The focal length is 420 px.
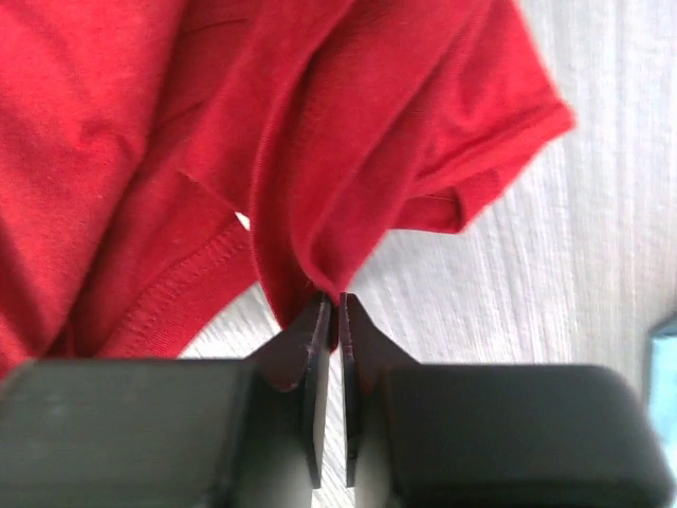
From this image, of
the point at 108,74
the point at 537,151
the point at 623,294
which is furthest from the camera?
the point at 623,294

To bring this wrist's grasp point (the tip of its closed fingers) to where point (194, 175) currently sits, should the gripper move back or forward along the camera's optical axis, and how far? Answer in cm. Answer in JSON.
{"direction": "back", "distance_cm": 1.9}

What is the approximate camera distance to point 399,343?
19.6 cm

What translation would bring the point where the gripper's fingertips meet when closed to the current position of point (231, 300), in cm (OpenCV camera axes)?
(-3.8, -0.1, 0.6)

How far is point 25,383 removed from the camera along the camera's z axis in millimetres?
34

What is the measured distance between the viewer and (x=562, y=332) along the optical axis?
0.229 m

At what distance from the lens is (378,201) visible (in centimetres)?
14.2

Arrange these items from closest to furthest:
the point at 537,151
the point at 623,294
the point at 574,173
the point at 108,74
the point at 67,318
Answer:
the point at 108,74 → the point at 67,318 → the point at 537,151 → the point at 574,173 → the point at 623,294

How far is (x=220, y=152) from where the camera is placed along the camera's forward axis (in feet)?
0.432

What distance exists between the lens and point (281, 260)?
0.465 ft

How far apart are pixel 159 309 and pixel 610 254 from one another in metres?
0.220

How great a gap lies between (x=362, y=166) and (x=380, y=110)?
0.061ft

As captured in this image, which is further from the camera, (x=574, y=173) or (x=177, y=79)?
(x=574, y=173)

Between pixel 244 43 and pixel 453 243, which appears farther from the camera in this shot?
pixel 453 243

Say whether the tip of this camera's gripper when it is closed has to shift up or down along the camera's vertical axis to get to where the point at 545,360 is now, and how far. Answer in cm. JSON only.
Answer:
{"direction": "down", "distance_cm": 4.3}

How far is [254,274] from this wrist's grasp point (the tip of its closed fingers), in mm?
31

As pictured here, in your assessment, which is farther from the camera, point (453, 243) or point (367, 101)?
point (453, 243)

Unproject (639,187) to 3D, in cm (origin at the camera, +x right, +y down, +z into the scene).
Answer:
(15.0, -3.3, 20.6)

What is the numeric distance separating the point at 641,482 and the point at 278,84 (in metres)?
0.128

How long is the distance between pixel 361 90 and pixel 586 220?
14.2 cm

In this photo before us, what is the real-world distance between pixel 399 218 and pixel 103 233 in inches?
4.05

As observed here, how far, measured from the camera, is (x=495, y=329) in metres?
0.212

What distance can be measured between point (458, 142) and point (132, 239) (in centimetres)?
12.0

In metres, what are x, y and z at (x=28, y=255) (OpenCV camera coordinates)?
(-0.086, 0.001, 0.113)

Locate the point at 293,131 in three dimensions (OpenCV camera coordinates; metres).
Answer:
(-0.015, -0.039, 0.132)

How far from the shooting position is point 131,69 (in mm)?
110

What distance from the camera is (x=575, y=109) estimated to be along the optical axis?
0.177 meters
